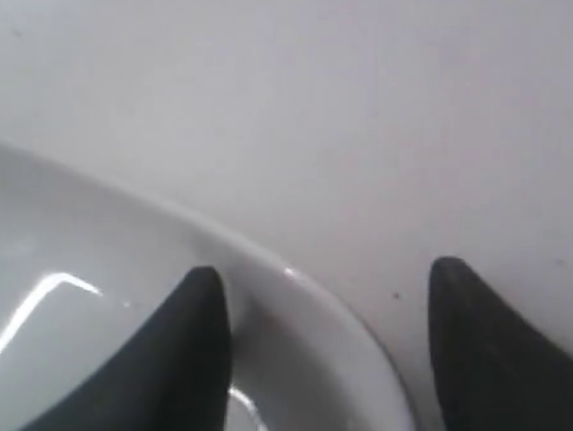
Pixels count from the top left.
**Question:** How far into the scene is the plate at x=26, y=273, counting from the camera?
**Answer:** 5.7 in

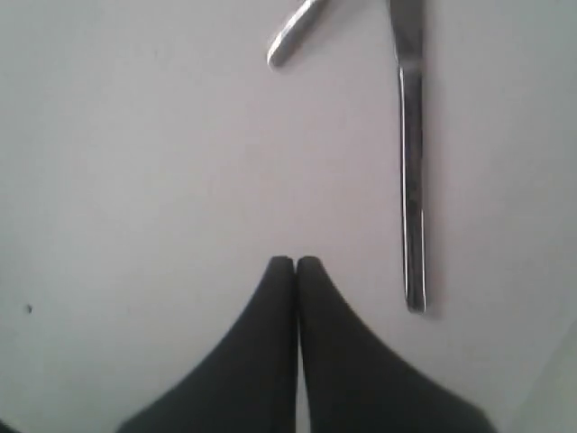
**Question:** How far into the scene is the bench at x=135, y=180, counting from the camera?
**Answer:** 9.5 in

